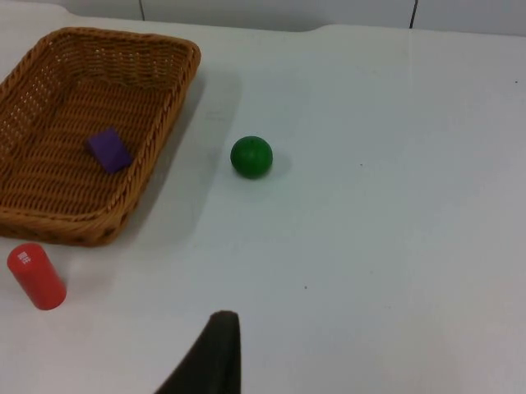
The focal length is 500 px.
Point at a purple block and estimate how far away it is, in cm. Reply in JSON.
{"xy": [107, 147], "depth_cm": 51.7}
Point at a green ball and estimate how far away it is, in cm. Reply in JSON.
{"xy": [251, 155], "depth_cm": 51.1}
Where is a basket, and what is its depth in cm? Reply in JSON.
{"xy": [86, 81], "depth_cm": 64.5}
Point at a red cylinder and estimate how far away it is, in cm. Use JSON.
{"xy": [29, 264], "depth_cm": 39.4}
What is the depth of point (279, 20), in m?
0.754
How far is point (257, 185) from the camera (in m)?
0.529
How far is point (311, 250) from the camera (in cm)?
47.2
